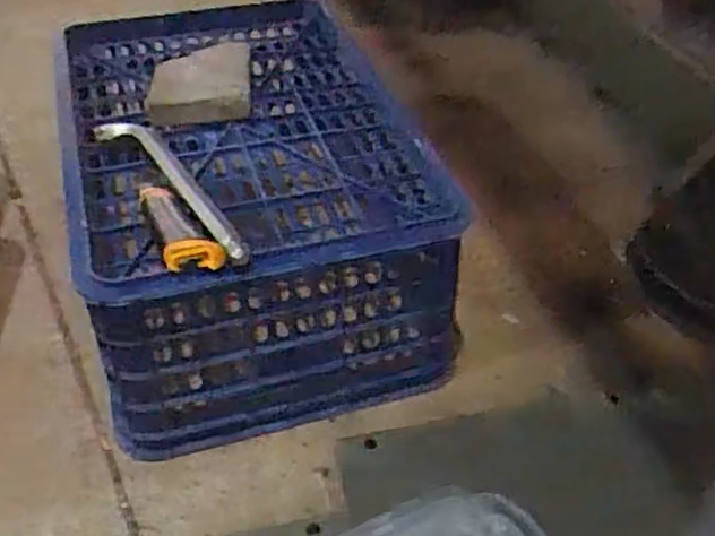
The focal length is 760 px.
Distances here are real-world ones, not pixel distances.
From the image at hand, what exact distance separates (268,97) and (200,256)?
0.259 meters

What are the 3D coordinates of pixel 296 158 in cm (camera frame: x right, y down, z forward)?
(-5.5, -10.0, 69.6)

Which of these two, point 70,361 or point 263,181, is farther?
point 70,361

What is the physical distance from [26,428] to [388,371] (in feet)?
1.115

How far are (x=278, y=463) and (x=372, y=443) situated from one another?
0.280ft

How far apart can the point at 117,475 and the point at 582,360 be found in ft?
1.456

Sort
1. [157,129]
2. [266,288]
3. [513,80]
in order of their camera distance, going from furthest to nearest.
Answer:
[513,80], [157,129], [266,288]

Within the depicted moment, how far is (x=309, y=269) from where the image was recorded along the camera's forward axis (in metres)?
0.591

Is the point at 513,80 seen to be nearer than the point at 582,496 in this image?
No

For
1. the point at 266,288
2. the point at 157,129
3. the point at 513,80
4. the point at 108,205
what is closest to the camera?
the point at 266,288

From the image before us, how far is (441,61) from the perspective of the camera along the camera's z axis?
108.2cm

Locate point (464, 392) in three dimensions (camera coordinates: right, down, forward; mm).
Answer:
(104, 121, 741)

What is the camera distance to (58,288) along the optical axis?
0.804 metres

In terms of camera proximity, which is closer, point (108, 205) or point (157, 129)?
point (108, 205)

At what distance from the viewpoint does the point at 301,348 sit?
65.3cm

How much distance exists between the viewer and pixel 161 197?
635 mm

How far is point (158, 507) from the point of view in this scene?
64.6 cm

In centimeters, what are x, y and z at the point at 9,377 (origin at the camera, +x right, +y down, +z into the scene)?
(-34.1, 10.7, 74.9)

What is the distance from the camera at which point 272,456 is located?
0.685 metres

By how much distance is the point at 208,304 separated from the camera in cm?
58.5

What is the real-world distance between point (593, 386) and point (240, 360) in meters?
0.331

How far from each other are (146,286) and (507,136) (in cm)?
59.9

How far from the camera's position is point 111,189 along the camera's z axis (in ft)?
2.188
